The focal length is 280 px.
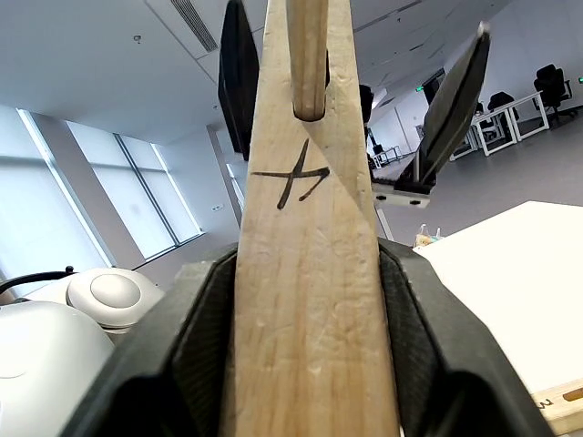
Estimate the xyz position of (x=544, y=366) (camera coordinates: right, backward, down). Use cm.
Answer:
(28.5, -32.3, 15.9)

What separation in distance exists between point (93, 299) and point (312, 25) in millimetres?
234

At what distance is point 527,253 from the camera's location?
1.807 feet

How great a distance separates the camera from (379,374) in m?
0.069

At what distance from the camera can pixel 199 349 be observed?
0.201 feet

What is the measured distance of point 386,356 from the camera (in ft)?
0.232

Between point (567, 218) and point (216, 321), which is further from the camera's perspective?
point (567, 218)

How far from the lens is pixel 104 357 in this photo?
18.3cm

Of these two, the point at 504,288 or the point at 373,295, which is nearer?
the point at 373,295

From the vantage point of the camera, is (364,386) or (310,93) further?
(310,93)

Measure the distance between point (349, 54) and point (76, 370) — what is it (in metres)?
0.225

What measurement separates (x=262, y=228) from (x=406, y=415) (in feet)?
0.201

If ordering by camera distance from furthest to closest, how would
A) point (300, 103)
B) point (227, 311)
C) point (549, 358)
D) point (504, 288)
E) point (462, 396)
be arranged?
point (504, 288)
point (549, 358)
point (300, 103)
point (227, 311)
point (462, 396)

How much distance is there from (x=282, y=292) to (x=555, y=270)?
22.88 inches

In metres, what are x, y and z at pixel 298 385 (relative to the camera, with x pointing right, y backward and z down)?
(-0.001, -0.069, 0.038)

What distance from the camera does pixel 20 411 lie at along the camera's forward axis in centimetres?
13.5

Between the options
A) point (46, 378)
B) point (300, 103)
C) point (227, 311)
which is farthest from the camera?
point (46, 378)

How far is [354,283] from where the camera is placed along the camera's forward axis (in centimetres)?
7.8

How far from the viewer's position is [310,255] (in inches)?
3.26

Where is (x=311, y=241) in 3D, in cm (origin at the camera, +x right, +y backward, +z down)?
(0.3, -8.5, 0.3)

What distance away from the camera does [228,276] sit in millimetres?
78

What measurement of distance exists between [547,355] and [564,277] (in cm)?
18.0

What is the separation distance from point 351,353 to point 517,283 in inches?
21.52
